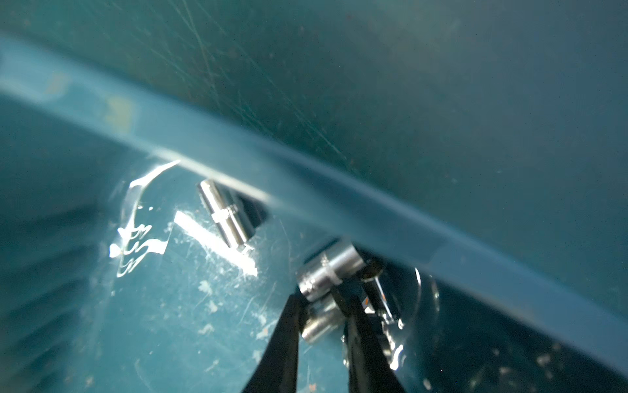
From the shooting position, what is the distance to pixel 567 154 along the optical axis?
0.285 ft

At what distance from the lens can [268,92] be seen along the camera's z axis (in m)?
0.082

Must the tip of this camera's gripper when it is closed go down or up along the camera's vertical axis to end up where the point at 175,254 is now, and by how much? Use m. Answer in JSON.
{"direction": "up", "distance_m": 0.025}

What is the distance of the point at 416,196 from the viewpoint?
90mm

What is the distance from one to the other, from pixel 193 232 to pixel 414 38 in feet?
0.359

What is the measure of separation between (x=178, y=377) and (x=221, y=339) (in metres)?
0.030

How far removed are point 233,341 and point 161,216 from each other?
6.0cm

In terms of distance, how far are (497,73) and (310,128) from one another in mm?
72

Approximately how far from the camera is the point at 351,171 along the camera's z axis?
8.8 centimetres

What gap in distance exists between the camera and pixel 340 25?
0.078 metres

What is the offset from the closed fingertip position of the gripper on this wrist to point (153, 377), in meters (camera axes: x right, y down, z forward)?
(-0.075, 0.031, 0.008)

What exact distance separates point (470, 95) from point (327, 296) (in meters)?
0.090

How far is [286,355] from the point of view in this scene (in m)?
0.065

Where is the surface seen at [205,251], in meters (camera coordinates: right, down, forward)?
(-0.045, 0.024, 0.092)

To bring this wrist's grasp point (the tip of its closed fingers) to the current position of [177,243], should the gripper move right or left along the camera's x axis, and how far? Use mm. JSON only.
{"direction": "left", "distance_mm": 57}

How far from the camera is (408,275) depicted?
0.305 ft

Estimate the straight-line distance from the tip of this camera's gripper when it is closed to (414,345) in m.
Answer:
0.048

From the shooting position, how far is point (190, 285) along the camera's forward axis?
9.5 cm

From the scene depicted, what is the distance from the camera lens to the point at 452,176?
8.8 centimetres

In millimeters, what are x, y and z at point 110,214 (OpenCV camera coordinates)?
(-83, 9, 90)

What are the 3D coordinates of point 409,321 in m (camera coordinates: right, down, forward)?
(0.043, 0.054, 0.097)

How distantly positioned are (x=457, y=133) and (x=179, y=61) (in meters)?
0.107
